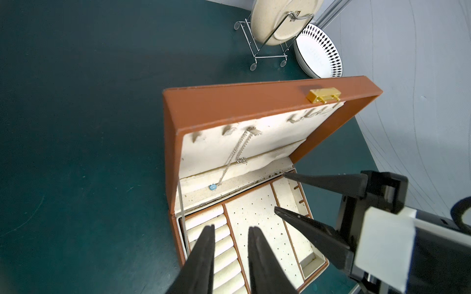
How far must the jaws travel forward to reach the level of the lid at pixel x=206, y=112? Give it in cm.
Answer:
2.3 cm or so.
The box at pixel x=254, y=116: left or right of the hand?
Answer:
Pretty sure it's right.
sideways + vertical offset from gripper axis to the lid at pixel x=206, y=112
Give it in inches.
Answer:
You'd move 0.5 in left and 2.4 in up.
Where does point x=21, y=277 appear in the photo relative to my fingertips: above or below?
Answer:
In the photo, point x=21, y=277 is below the fingertips.
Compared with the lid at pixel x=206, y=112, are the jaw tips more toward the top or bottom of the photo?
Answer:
The jaw tips are closer to the bottom edge than the lid at pixel x=206, y=112.
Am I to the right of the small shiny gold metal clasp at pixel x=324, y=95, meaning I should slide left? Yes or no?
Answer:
no
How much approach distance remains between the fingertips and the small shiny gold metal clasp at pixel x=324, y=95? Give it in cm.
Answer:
About 6.5 cm.
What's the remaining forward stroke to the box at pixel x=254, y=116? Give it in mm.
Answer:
33 mm from the fingertips.
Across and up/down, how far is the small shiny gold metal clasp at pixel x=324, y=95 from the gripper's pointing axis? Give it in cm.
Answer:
Go 7.0 cm right and 6.1 cm up.
